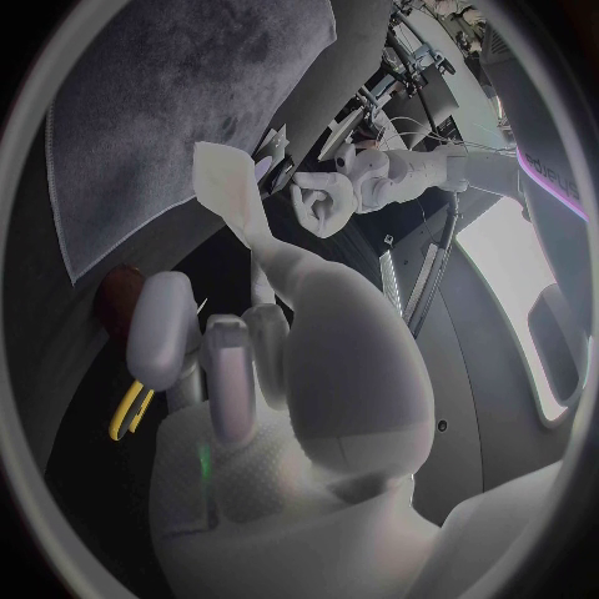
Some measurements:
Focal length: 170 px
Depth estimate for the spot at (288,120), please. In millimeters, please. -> Its depth is about 288 millimeters.
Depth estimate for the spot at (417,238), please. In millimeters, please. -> Its depth is about 2072 millimeters.
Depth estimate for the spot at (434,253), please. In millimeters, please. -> Its depth is about 606 millimeters.
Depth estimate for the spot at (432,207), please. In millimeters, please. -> Its depth is about 1901 millimeters.
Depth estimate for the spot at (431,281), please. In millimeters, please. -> Its depth is about 597 millimeters.
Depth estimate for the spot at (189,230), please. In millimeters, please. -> Its depth is about 278 millimeters.
